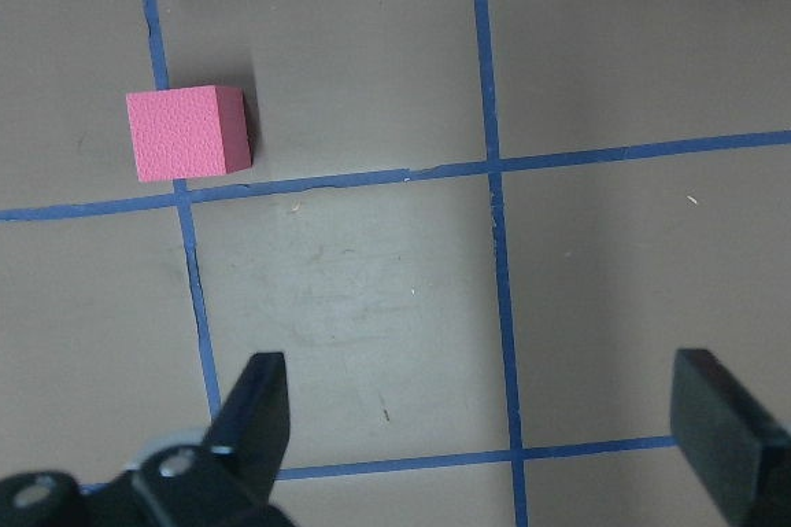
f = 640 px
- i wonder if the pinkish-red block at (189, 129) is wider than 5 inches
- no
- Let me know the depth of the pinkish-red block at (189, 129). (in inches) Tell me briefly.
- Estimated at 16.6 inches.
